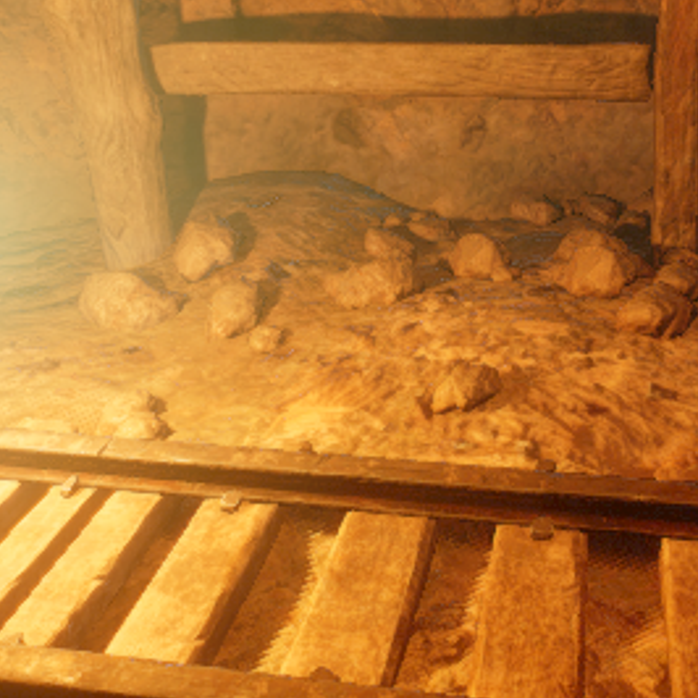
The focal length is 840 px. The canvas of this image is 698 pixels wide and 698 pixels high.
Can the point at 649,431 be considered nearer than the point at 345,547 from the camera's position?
No

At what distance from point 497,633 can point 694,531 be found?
60cm

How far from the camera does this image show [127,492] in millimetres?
2601

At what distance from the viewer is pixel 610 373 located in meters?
2.85

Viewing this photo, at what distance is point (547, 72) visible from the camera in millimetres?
3553

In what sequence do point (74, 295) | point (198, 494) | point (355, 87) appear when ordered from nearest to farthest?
point (198, 494)
point (355, 87)
point (74, 295)

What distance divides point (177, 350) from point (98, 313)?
1.43 feet

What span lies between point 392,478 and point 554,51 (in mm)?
2160

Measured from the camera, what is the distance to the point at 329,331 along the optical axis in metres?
3.53

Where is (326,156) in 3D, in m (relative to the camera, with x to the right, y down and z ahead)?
(-0.12, -1.17, 4.95)

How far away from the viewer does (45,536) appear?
2.47m

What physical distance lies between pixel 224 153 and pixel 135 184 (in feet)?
2.81

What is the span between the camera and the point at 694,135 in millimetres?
3266

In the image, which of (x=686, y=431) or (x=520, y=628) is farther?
(x=686, y=431)

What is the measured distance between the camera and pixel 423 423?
283 centimetres

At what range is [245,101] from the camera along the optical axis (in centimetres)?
471

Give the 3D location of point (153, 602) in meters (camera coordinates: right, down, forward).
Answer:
(-0.45, 0.58, 2.22)

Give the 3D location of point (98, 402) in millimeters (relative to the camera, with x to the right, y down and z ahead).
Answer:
(-894, 165, 3330)

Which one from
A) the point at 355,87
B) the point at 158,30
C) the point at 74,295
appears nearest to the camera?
the point at 355,87

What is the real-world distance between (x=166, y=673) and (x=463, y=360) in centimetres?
155

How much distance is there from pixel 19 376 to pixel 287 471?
4.85 feet

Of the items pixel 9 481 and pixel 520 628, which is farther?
pixel 9 481

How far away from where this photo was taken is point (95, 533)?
2.46 m
